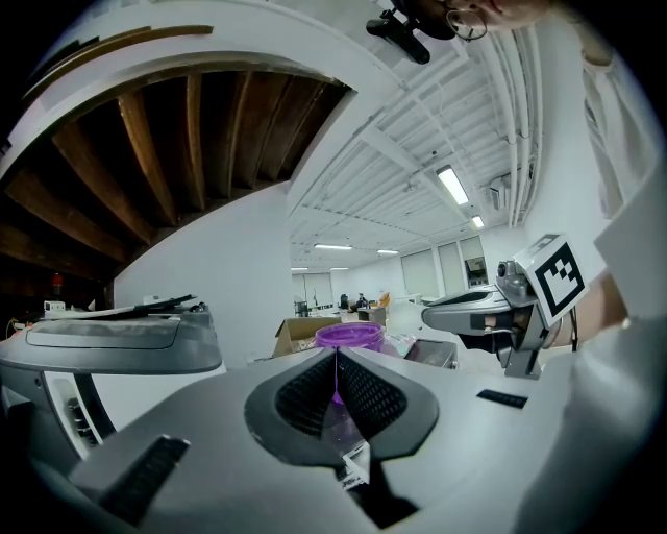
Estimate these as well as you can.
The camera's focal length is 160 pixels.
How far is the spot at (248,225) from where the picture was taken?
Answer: Somewhere near 150.9 cm.
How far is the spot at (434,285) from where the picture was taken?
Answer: Somewhere near 501.4 cm.
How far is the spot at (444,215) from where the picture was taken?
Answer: Somewhere near 325.2 cm.
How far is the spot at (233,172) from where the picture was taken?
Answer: Somewhere near 119.6 cm.
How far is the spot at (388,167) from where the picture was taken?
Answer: Somewhere near 189.2 cm.
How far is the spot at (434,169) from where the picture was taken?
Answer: Somewhere near 184.1 cm.
